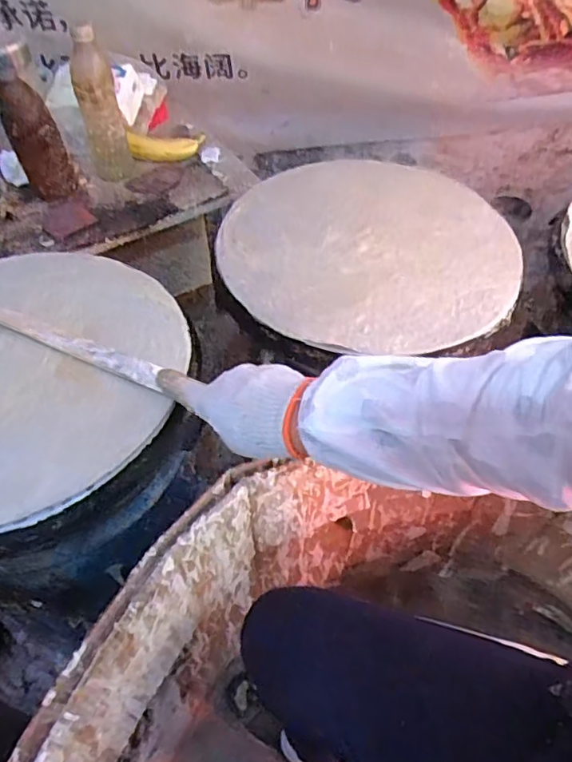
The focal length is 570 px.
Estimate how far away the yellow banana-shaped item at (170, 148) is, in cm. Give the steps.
Opposite edges: (126, 136), (204, 140)
True span ≈ 13.7 cm
Span in the image = √((204 - 126)² + (140 - 136)²) = 78 px
Distance from the camera = focal length × true span / span in the image = 570 × 13.7 / 78 = 100.1 cm
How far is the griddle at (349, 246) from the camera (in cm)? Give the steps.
Opposite edges: (214, 251), (523, 261)
True span ≈ 39.9 cm
Span in the image = √((523 - 214)² + (261 - 251)²) = 309 px
Distance from the camera = focal length × true span / span in the image = 570 × 39.9 / 309 = 73.6 cm
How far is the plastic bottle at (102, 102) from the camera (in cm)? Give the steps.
Opposite edges: (78, 24), (120, 181)
True span ≈ 25.5 cm
Span in the image = √((120 - 78)² + (181 - 24)²) = 163 px
Distance from the camera = focal length × true span / span in the image = 570 × 25.5 / 163 = 89.2 cm
